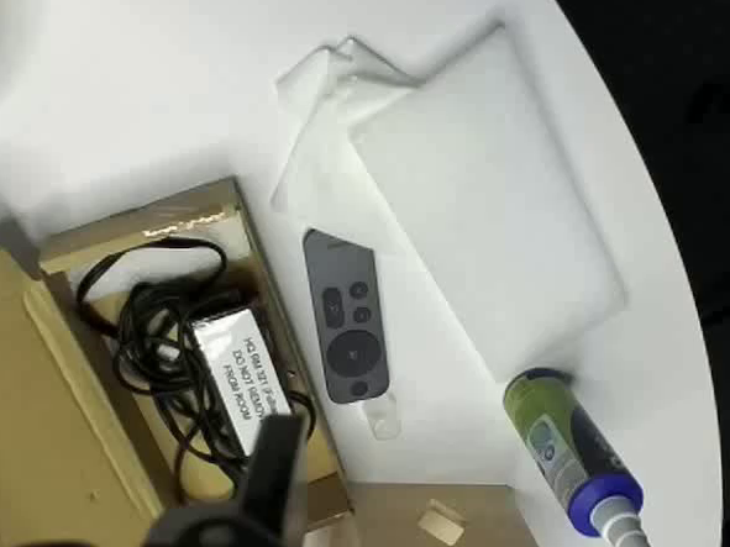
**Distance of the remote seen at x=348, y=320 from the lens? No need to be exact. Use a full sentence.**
The remote seen at x=348, y=320 is at a depth of 63 cm.

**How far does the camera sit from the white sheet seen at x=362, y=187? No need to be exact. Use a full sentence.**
The white sheet seen at x=362, y=187 is at a depth of 59 cm.

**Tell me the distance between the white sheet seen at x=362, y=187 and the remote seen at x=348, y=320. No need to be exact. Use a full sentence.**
The distance from the white sheet seen at x=362, y=187 to the remote seen at x=348, y=320 is 10 cm.

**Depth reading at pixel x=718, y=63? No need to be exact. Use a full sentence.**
The distance from the camera to pixel x=718, y=63 is 141 cm.

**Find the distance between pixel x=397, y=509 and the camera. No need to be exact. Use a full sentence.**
The z-distance from the camera to pixel x=397, y=509 is 68 cm.

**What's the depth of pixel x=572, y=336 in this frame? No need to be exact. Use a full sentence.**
The distance from the camera to pixel x=572, y=336 is 67 cm.

